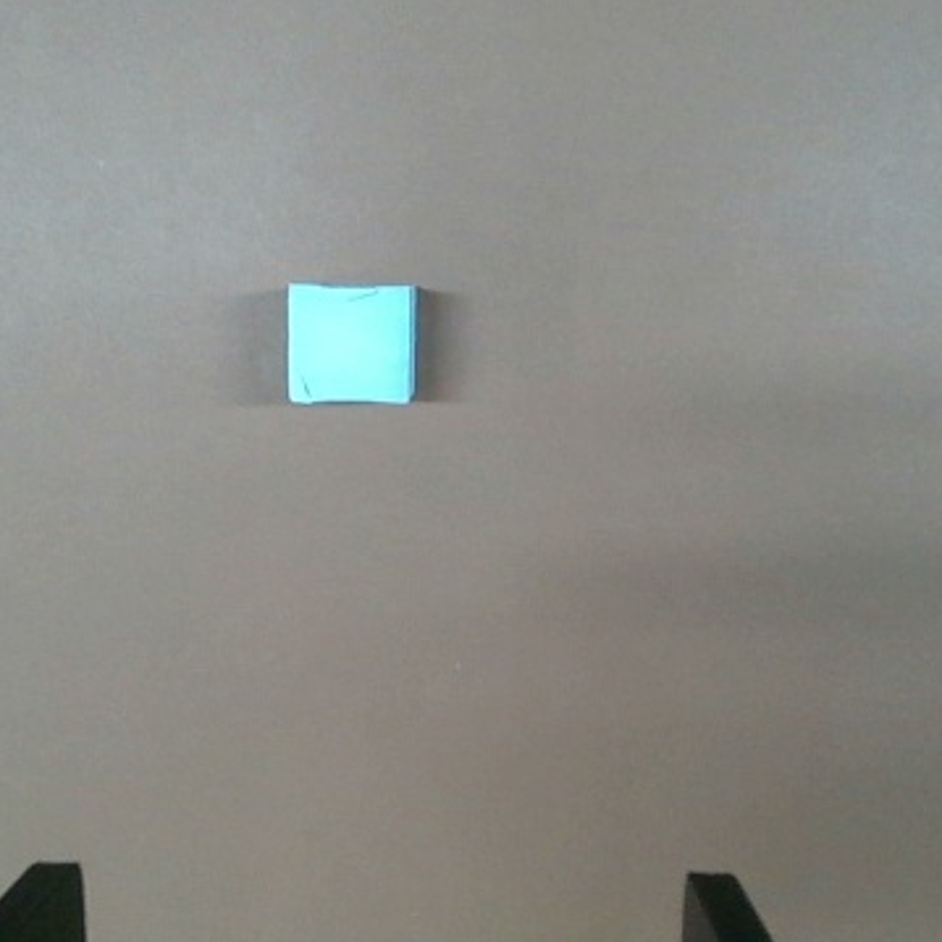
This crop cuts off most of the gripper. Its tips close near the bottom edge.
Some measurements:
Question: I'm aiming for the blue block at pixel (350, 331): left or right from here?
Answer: Left, no doubt.

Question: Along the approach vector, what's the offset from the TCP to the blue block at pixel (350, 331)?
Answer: The blue block at pixel (350, 331) is 36.6 cm ahead.

